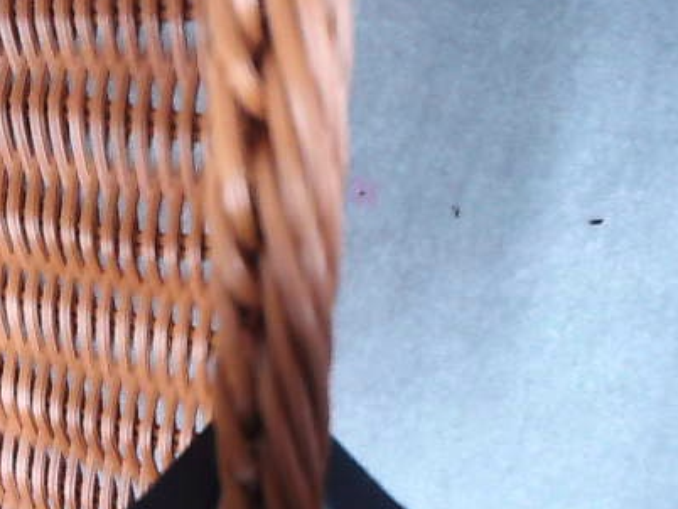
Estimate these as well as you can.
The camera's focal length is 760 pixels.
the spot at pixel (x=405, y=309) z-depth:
31.5 centimeters.
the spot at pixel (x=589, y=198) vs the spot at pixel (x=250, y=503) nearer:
The spot at pixel (x=250, y=503).
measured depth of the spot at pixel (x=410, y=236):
31.1 centimeters.
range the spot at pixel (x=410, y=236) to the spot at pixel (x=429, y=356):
5.1 centimeters.
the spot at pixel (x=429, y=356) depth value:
31.8 centimeters.
